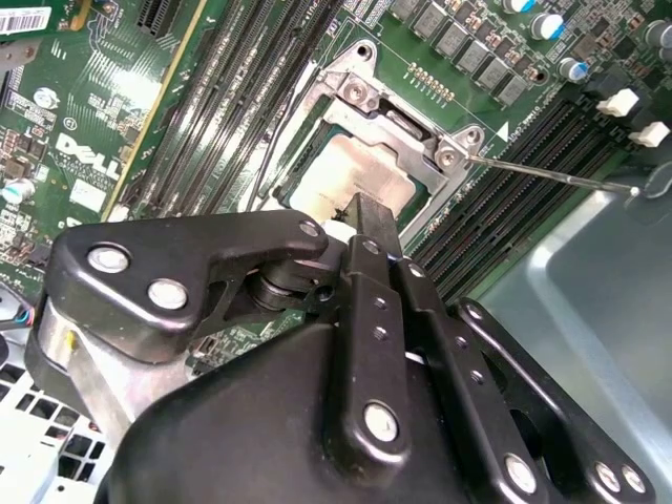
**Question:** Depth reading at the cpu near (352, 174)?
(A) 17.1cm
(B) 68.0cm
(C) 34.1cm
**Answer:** (A)

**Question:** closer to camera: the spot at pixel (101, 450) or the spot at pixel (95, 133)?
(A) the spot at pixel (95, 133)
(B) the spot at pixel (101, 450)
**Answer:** (A)

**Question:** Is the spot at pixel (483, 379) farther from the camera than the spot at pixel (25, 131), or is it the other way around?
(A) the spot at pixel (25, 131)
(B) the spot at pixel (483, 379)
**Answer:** (A)

